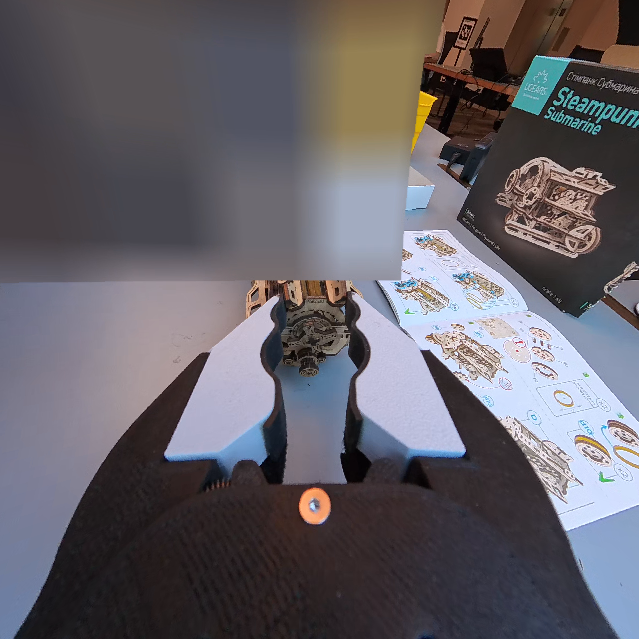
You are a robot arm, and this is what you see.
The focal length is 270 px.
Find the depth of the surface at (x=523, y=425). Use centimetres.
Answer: 18.5 centimetres
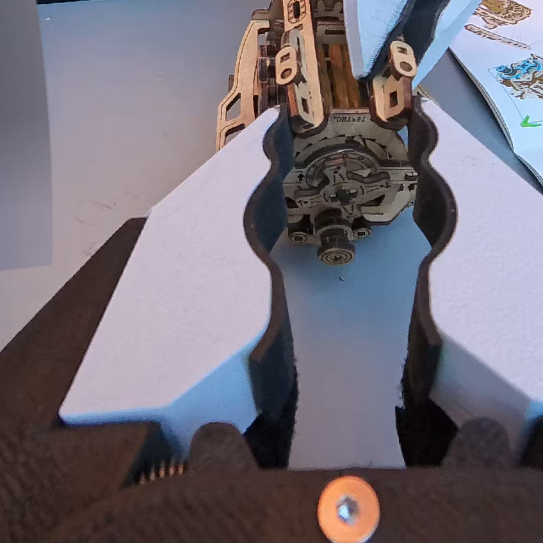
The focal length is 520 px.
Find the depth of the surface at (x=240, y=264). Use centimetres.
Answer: 8.7 centimetres
